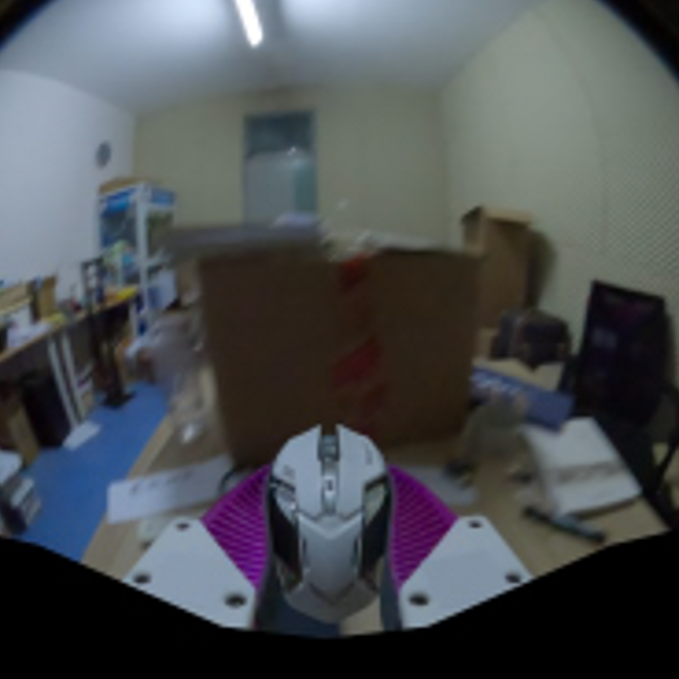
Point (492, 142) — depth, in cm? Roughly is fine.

Approximately 225 centimetres

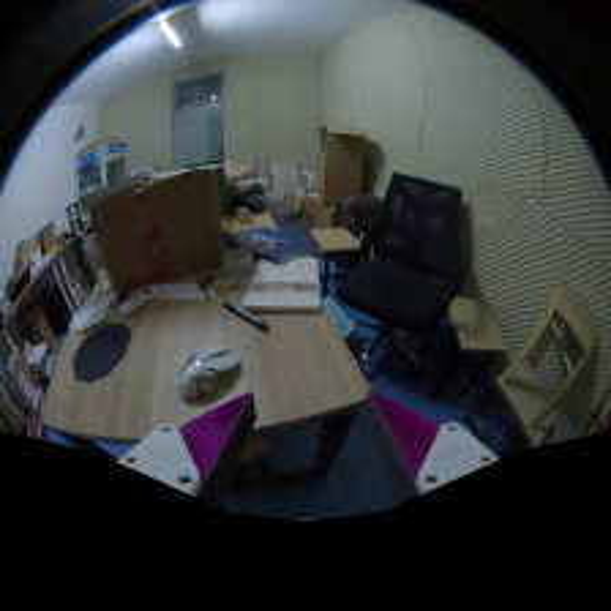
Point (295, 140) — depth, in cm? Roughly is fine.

Approximately 314 centimetres

